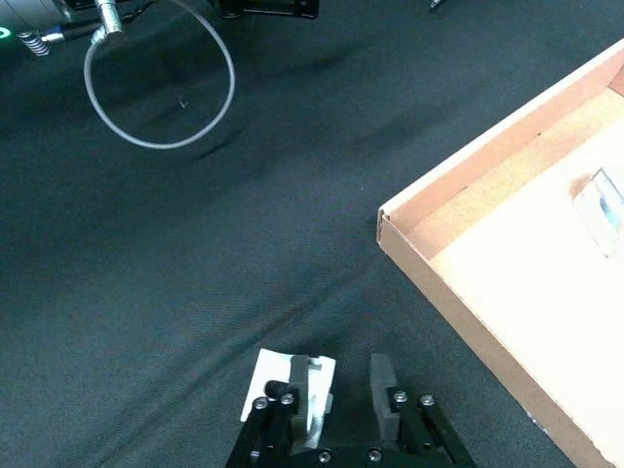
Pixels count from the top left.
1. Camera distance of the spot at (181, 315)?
~21.5 cm
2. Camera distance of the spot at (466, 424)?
~18.0 cm
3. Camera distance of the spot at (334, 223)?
~23.2 cm
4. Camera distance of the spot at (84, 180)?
~26.3 cm
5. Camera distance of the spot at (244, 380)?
~19.7 cm
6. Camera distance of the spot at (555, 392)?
~18.3 cm
